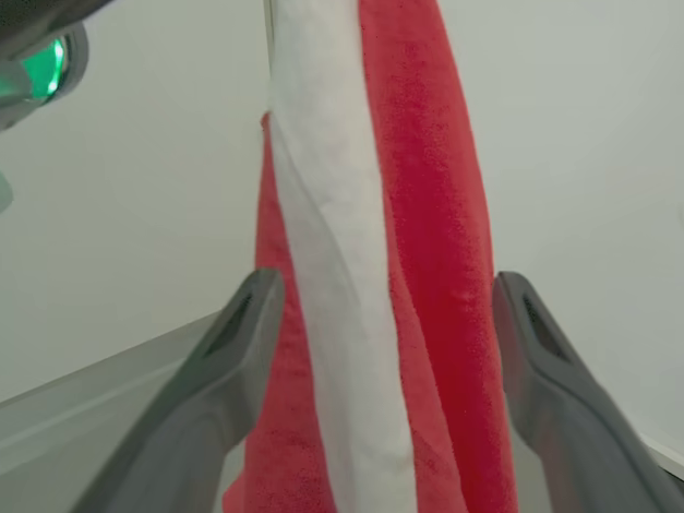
Input: Along the viewing direction, how far away is point (x=572, y=242)? Measure in centimetres.
Output: 66.5 cm from the camera.
Input: Find the distance between point (x=56, y=260) and the camera. Measure in centimetres.
Output: Around 63.6 cm.
Input: Estimate depth: point (x=32, y=282). Measure in centimetres.
Output: Depth: 62.7 cm.
